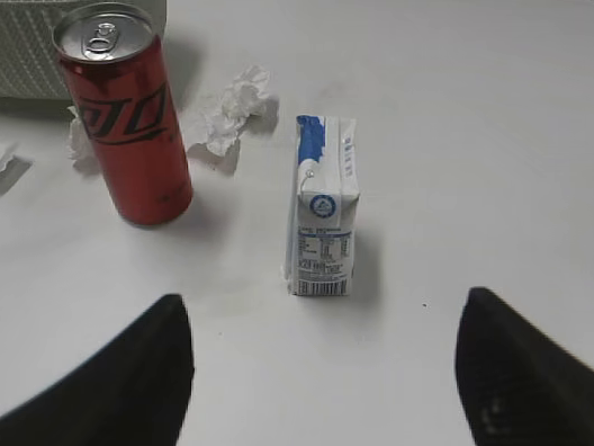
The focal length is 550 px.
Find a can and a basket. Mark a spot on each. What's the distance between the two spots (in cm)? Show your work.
Can: at (108, 45), depth ≈ 28.7 cm
Basket: at (18, 6), depth ≈ 36.0 cm
Offset across the image ≈ 10.0 cm
Depth offset = 36.0 - 28.7 = 7.3 cm
Total distance = √(offset across the image² + depth offset²) = √(10.0² + 7.3²) = 12.4 cm
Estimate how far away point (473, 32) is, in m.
0.557
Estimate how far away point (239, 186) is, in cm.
41.3
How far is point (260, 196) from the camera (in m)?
0.408
